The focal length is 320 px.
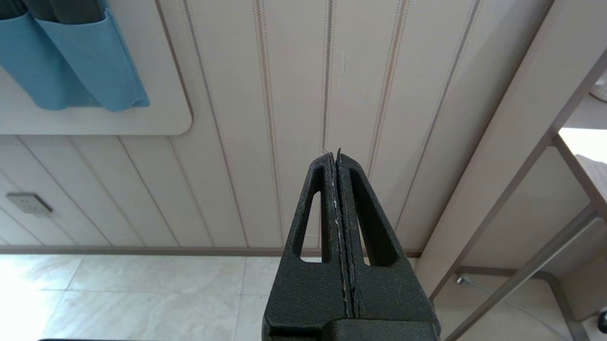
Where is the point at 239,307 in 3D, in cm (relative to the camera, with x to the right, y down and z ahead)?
(-20.4, 43.7, 102.0)

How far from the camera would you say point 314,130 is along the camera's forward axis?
74.5 centimetres

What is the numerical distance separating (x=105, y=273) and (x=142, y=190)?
1.410 ft

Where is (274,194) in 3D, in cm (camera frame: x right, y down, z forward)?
(-8.2, 6.9, 91.7)

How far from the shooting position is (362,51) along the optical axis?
1.986 feet

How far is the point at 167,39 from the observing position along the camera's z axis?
584mm

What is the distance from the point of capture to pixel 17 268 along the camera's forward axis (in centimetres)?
115.6

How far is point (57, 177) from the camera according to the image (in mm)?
885

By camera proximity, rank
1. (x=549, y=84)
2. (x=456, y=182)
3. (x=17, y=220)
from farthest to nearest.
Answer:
(x=17, y=220) → (x=456, y=182) → (x=549, y=84)

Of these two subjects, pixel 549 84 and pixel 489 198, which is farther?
pixel 489 198

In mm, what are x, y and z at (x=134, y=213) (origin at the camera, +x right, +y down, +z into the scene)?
(-519, 134, 994)

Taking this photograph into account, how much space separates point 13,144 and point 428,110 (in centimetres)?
98.8

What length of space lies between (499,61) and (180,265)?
1.09 metres

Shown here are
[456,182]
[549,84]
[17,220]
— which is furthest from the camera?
[17,220]

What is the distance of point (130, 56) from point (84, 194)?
1.728ft

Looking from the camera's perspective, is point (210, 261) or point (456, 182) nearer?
point (456, 182)

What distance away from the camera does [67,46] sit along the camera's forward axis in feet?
1.82

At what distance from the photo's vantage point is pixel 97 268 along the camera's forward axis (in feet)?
3.71

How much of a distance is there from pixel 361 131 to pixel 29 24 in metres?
0.64

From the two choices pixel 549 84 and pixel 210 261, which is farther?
pixel 210 261

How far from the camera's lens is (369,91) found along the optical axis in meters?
0.67

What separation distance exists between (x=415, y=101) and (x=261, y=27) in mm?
342

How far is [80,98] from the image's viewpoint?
0.66m
